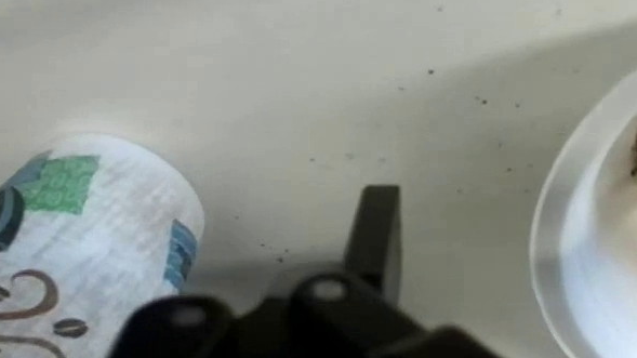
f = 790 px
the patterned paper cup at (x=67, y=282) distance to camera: 22.2 centimeters
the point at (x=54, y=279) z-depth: 22.1 centimeters
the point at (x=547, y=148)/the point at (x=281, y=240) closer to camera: the point at (x=547, y=148)
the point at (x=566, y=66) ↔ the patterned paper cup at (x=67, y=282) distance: 14.4 centimeters
